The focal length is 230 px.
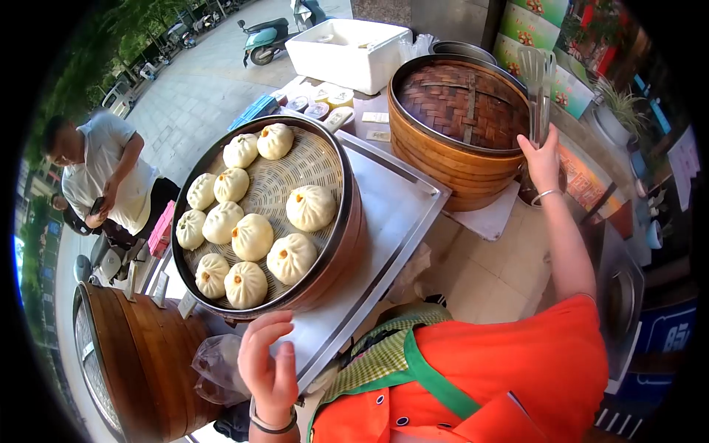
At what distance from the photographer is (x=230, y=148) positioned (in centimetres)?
41.2

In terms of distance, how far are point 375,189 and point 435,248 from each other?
93.7 cm

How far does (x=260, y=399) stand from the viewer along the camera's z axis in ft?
0.559

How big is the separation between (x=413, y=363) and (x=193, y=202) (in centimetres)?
50.1

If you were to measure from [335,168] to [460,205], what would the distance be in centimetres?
40.2

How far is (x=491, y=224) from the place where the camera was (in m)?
0.597

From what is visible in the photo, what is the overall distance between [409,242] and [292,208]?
26.7 cm

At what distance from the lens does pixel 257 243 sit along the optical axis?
347 mm

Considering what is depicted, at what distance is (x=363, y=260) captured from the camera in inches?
20.89

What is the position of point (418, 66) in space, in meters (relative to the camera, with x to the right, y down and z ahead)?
(0.166, -0.475, 0.519)

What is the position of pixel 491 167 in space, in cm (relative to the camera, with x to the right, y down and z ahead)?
(27.4, -13.1, 40.8)

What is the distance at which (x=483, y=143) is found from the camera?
0.416m

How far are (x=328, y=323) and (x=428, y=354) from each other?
1.093 ft

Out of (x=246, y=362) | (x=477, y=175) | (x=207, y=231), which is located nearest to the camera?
(x=246, y=362)

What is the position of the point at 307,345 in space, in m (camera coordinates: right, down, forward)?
(-0.126, 0.272, 0.469)

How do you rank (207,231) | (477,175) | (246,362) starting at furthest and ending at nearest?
(477,175) → (207,231) → (246,362)

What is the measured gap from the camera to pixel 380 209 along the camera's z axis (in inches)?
21.35

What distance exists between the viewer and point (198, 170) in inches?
16.55

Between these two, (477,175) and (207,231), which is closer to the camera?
(207,231)

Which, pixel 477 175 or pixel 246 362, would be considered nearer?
pixel 246 362

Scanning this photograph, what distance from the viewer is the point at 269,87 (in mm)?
2440

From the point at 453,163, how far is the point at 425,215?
13.8 cm
